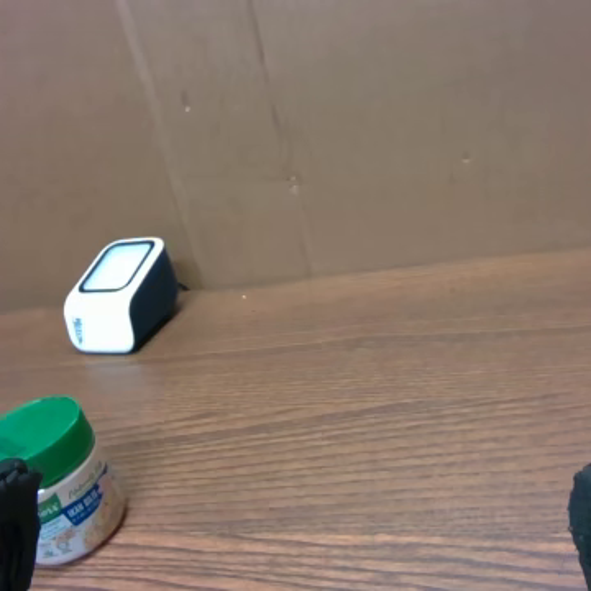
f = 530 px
Question: Please find the distance between the label at pixel x=82, y=503 and the gripper's fingertips. [centimetres] A rough figure will do.
Answer: Something like 28 cm.

Question: Need the left-right offset of the jar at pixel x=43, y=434 wrt the fingertips. [centimetres] A rough figure will do.
Answer: 16 cm left, approximately.

Question: What forward advance puts the fingertips level with the jar? [centimetres] A rough figure will do.
Answer: 18 cm from the fingertips.

